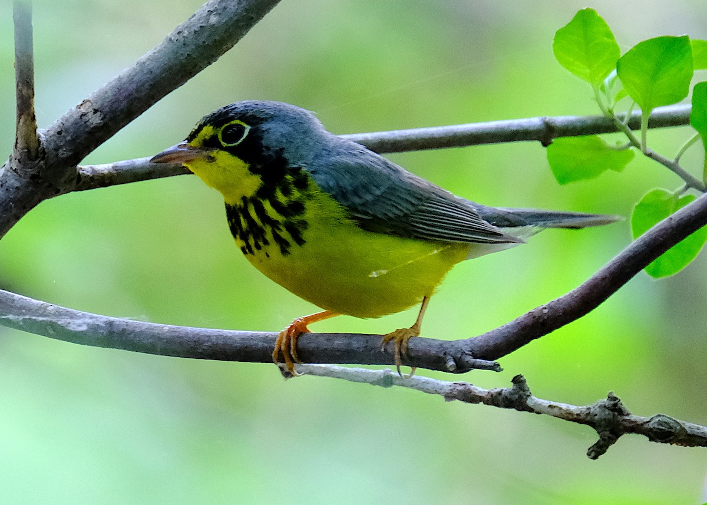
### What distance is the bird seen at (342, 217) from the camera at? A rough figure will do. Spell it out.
Twenty-seven centimetres

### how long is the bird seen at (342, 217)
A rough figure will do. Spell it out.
Twelve centimetres

